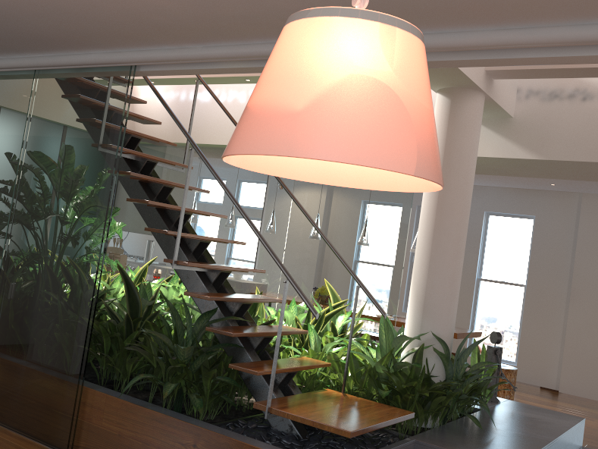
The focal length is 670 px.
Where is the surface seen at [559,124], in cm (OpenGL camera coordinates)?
(190, 73, -486)

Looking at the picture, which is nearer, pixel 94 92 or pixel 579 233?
pixel 94 92

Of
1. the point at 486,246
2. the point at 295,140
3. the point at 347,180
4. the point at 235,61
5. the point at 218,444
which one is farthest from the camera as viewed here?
the point at 486,246

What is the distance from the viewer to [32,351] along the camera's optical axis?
4.15m

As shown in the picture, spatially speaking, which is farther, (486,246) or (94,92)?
(486,246)

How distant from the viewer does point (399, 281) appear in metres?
5.57

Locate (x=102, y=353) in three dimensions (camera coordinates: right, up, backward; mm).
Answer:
(-1180, -776, -4071)

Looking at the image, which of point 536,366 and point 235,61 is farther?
point 536,366

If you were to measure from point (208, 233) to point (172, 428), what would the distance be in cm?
332

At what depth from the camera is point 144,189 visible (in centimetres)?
451

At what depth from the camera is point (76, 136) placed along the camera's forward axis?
417 centimetres

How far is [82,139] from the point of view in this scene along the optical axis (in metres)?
4.13

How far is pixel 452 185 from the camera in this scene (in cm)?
441

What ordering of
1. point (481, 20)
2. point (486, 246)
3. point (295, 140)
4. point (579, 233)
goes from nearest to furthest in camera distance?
1. point (295, 140)
2. point (481, 20)
3. point (579, 233)
4. point (486, 246)

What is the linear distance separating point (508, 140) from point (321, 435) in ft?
8.70

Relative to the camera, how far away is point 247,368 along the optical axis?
3596 millimetres

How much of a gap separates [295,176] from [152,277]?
6.06 meters

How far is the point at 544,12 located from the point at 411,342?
2516 mm

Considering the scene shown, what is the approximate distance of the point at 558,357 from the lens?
915 centimetres

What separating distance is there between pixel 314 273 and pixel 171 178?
6.75ft

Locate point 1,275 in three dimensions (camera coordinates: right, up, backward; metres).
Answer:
(-1.94, -0.33, -4.41)

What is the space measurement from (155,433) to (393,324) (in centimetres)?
248

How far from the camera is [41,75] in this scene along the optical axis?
4.44 m
